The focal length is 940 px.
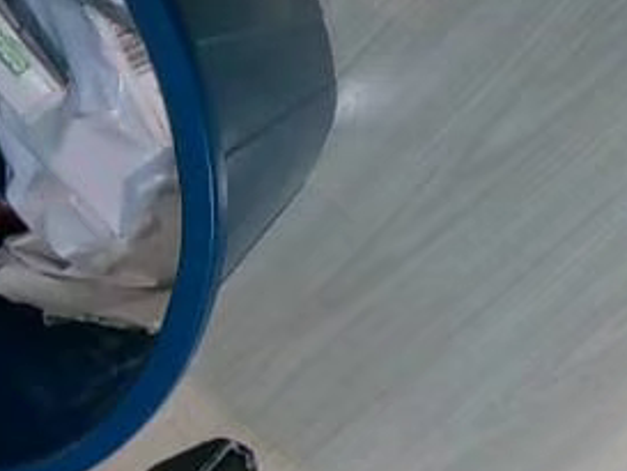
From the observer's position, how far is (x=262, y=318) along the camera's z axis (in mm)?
613

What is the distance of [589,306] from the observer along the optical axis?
555 millimetres

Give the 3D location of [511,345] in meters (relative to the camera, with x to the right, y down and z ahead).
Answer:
(0.124, 0.069, 0.576)

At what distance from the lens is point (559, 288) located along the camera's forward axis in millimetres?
557

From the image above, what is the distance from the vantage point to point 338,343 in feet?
1.985

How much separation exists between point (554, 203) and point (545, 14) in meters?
0.107

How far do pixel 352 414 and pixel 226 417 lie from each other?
0.087 metres

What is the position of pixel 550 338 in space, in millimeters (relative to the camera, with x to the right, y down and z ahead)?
(147, 64, 567)

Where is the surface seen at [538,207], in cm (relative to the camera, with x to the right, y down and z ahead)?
(13.3, -1.7, 54.6)

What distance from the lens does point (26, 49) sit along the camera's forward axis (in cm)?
34.1

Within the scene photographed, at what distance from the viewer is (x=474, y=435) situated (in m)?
0.599

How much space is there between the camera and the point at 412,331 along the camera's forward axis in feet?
1.937

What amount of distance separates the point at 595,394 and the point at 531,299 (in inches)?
2.95

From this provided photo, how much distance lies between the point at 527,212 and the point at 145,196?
26.1 cm

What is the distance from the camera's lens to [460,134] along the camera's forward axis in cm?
54.5

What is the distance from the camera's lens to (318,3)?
539 millimetres

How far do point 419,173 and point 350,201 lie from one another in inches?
1.82
